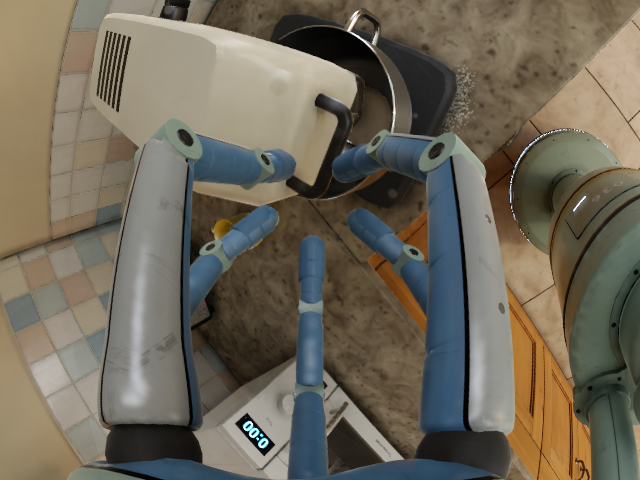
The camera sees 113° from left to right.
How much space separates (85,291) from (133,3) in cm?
80.6

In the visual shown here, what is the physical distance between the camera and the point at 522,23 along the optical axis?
12.54 inches

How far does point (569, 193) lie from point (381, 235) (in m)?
0.515

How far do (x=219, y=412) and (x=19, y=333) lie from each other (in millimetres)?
621

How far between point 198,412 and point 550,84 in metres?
0.500

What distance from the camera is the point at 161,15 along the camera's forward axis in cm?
26.3

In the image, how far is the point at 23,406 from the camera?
0.511 m

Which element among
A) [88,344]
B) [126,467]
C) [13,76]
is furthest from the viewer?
[88,344]

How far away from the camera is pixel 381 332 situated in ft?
1.979

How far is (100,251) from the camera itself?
913mm

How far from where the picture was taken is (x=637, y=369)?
6.83 inches

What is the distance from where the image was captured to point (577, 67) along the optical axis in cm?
29.7

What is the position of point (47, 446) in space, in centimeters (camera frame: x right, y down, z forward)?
(-69.5, 52.7, 49.6)

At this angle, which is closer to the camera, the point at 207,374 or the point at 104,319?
the point at 104,319

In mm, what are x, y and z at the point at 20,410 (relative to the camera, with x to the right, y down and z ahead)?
(-777, 442, 498)

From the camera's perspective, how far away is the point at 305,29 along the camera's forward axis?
0.308 meters

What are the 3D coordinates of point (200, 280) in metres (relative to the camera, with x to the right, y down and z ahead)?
(-0.053, 0.018, 0.136)

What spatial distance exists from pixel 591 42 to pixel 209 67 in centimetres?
47.6

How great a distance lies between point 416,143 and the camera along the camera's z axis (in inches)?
3.65

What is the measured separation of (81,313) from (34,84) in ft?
2.126

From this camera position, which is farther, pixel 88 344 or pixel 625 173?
pixel 88 344

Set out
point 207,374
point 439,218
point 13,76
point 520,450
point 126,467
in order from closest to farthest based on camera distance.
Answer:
point 126,467 < point 439,218 < point 13,76 < point 520,450 < point 207,374

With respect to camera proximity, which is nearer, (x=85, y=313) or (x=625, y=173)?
(x=625, y=173)
